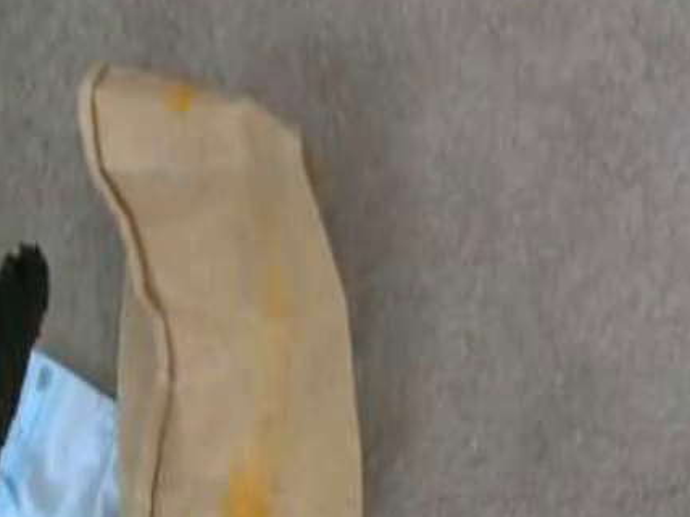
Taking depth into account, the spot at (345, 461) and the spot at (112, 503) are 117 mm apart.
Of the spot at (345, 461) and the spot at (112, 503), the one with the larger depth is the spot at (112, 503).
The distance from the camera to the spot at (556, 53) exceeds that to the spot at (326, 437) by 99 mm.
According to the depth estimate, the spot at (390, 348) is 292 mm from the camera.
